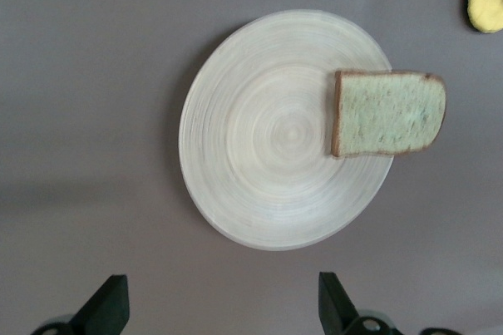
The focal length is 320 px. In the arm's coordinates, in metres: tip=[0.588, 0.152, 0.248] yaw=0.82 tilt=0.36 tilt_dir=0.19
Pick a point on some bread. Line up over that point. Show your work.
Bread: at (388, 114)
Where the gripper would land: (179, 158)
Offset right in the image ≈ 0.268 m
Offset up in the image ≈ 0.037 m
Image right, in the arm's axes = (cos(yaw), sin(yaw)) = (cos(0.82), sin(0.82)) = (0.682, 0.731)
Image up, in the arm's axes = (-sin(yaw), cos(yaw)) = (-0.731, 0.682)
Move = offset right * image right + offset up * image up = 0.268 * (0.682, 0.731) + 0.037 * (-0.731, 0.682) = (0.156, 0.221) m
New position = tip + move = (0.588, 0.152) + (0.156, 0.221) = (0.744, 0.373) m
Distance to move = sqrt(0.156^2 + 0.221^2) = 0.271 m
Lined up before moving (within 0.02 m)? 0.271 >= 0.02, so no
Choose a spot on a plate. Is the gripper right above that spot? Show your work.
Plate: at (268, 133)
Where the gripper would land: (179, 158)
Offset right in the image ≈ 0.118 m
Offset up in the image ≈ 0.014 m
Image right, in the arm's axes = (cos(yaw), sin(yaw)) = (cos(0.82), sin(0.82)) = (0.682, 0.731)
Image up, in the arm's axes = (-sin(yaw), cos(yaw)) = (-0.731, 0.682)
Move = offset right * image right + offset up * image up = 0.118 * (0.682, 0.731) + 0.014 * (-0.731, 0.682) = (0.070, 0.096) m
New position = tip + move = (0.588, 0.152) + (0.070, 0.096) = (0.658, 0.248) m
Distance to move = sqrt(0.070^2 + 0.096^2) = 0.119 m
Lined up (within 0.02 m)? 0.119 >= 0.02, so no
